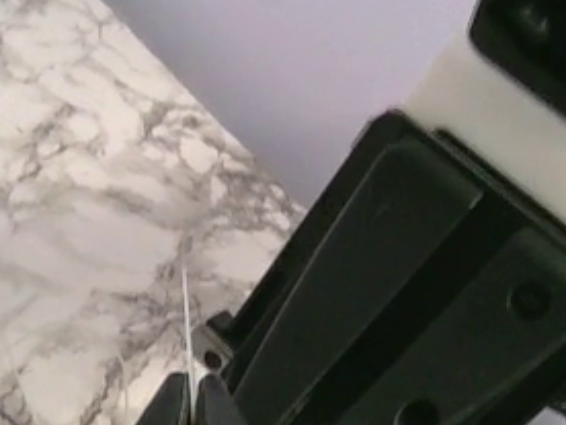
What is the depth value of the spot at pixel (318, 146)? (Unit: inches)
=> 34.5 in.
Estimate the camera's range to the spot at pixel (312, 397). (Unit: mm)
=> 171 mm.
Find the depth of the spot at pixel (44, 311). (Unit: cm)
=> 49.1 cm.
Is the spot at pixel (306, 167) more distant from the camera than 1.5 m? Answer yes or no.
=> No.
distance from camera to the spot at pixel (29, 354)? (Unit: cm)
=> 46.1 cm.
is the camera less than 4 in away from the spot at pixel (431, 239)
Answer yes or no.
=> No.
